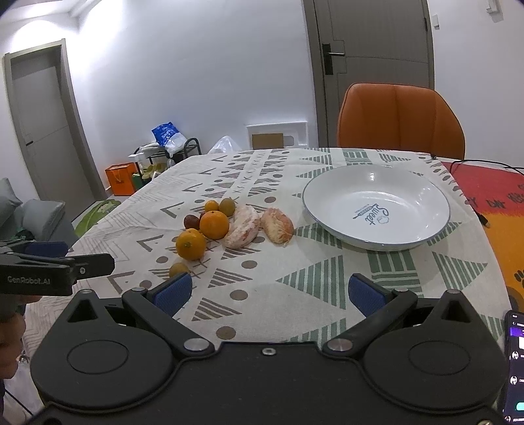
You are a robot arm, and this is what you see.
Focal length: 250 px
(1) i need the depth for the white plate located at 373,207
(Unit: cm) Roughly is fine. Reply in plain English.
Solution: The depth of the white plate located at 373,207 is 34 cm.
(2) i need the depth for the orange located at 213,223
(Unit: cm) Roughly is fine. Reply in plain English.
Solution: The depth of the orange located at 213,223 is 32 cm.
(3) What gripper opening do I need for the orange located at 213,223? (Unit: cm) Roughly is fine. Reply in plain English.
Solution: The estimated width of the orange located at 213,223 is 4 cm.
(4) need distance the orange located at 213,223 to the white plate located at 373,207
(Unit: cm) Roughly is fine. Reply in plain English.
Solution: The estimated distance from the white plate located at 373,207 to the orange located at 213,223 is 23 cm.
